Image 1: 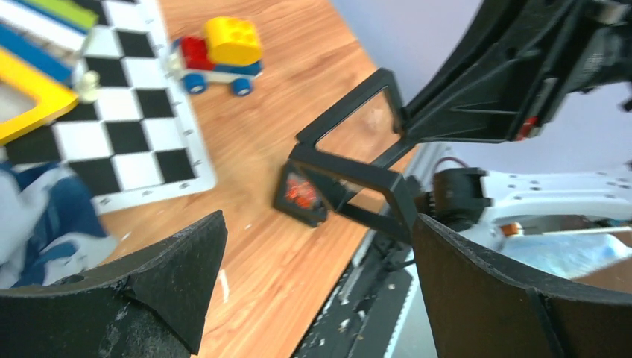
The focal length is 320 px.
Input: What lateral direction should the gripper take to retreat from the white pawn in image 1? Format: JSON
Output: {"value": "right"}
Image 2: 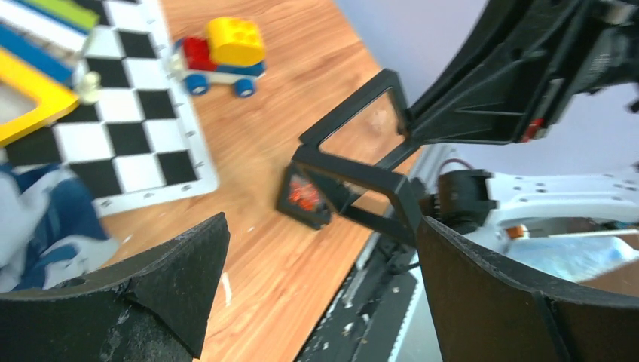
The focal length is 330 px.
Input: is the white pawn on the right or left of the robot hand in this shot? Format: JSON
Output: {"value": "left"}
